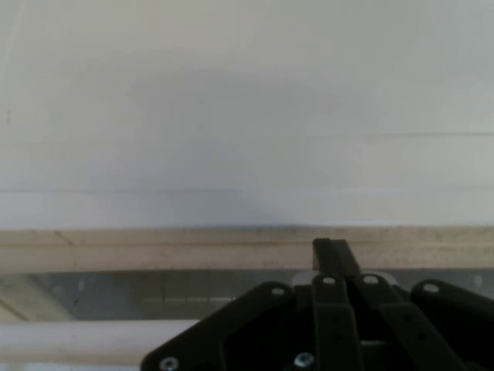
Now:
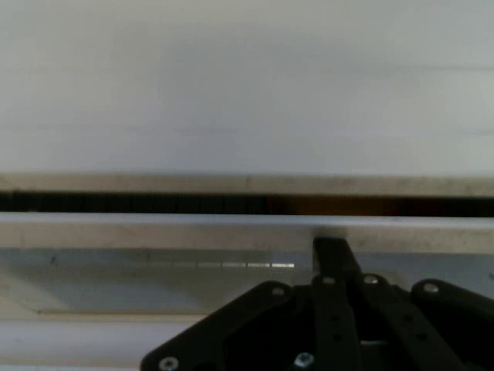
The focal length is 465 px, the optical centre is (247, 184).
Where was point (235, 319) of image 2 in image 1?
on the gripper
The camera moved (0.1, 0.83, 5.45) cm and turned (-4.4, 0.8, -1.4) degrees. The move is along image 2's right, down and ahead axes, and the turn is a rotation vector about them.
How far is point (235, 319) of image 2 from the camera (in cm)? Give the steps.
Same point in image 1: it moves with the camera, so can't triangulate
Depth by eye ≈ 11.9 cm
